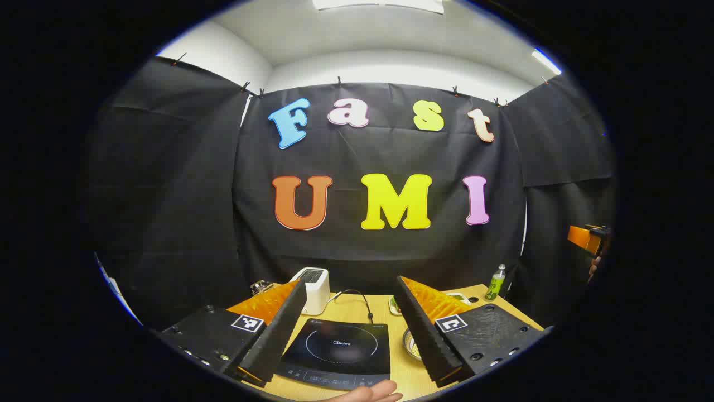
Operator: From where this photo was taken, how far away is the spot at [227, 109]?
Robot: 719 millimeters
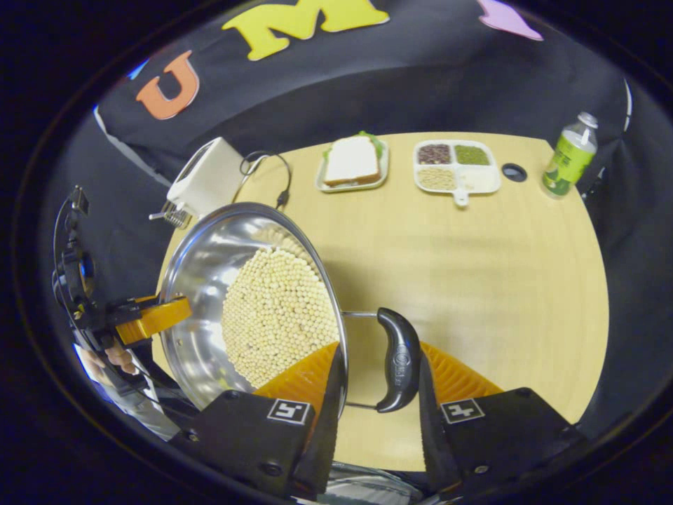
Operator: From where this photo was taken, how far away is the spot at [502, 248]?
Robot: 277 millimeters
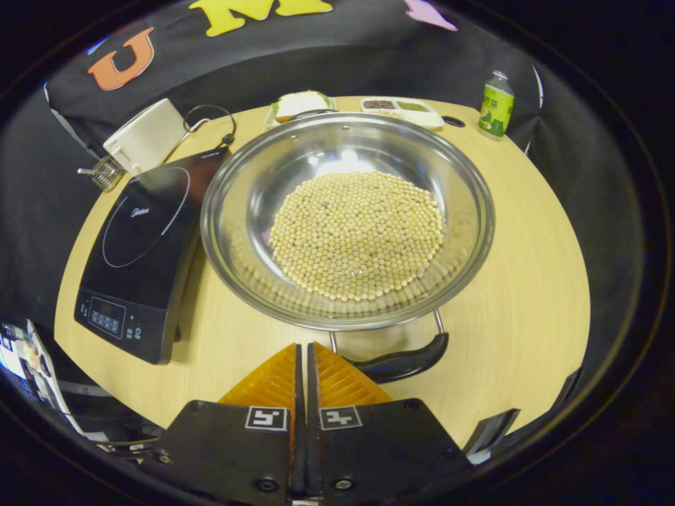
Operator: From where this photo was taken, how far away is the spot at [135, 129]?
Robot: 271 millimeters
